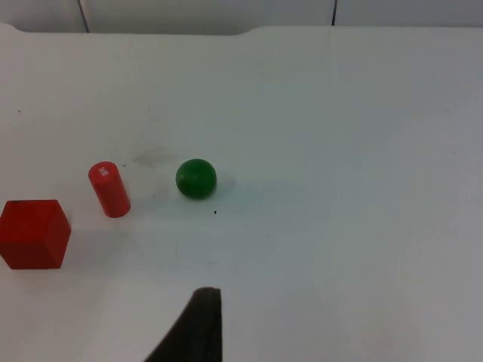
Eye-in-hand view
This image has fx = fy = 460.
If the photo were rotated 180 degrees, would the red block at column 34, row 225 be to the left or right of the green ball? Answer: right
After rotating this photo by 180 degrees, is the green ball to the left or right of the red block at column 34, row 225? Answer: left
